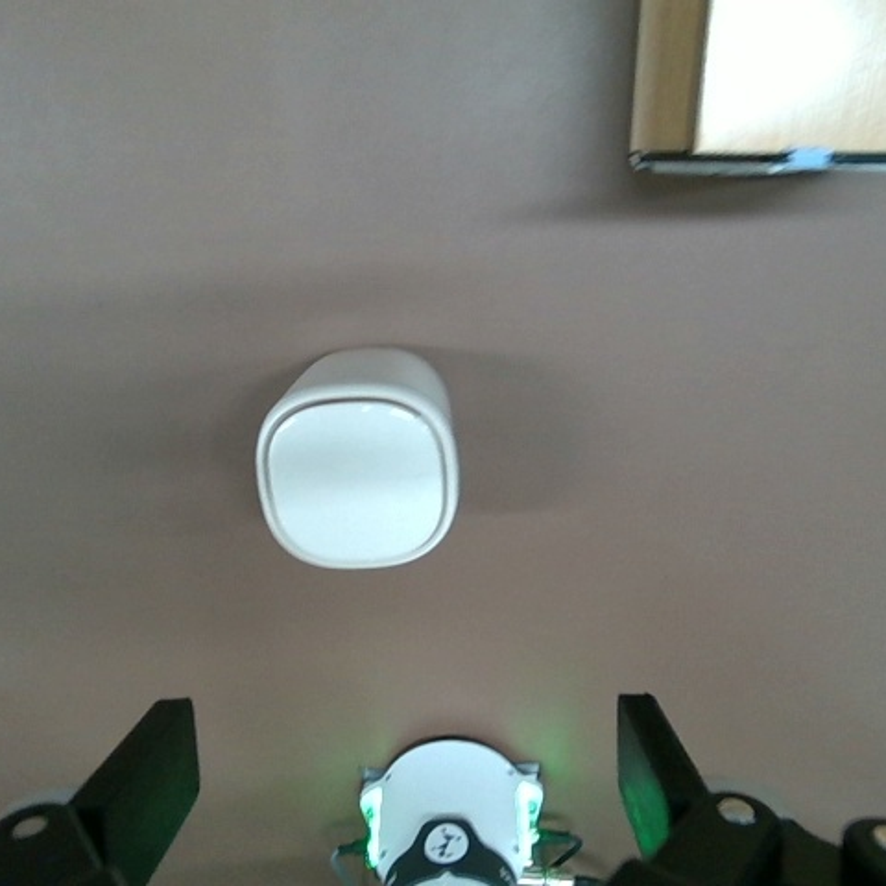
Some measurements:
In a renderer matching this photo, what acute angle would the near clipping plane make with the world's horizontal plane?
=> 21°
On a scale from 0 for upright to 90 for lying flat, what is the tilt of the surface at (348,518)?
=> 87°
